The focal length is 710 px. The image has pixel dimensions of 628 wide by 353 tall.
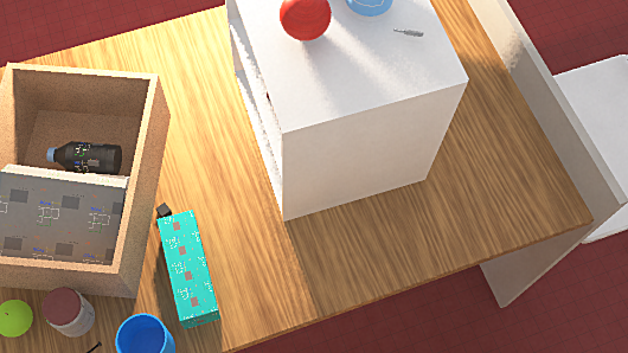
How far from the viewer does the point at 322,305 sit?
136.3cm

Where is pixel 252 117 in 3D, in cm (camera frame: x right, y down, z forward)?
(-13.1, -12.6, 151.0)

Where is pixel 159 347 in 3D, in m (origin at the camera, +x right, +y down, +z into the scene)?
(-0.286, 0.316, 1.315)

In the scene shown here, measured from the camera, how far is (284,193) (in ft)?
4.245

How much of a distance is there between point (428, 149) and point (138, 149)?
54.0cm

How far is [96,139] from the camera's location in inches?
58.38

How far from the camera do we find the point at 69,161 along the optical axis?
1402 mm

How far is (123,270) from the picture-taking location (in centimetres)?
123.6

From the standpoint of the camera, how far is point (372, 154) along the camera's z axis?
49.66 inches

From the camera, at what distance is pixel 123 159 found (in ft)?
4.811

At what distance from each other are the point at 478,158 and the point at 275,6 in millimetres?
582

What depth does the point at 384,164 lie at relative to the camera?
132.1 cm

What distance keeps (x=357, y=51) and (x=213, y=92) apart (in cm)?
49.9

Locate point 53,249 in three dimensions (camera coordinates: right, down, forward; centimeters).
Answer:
(-46.8, 13.1, 126.4)

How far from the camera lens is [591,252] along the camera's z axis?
2188mm

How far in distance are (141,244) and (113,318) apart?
0.146m
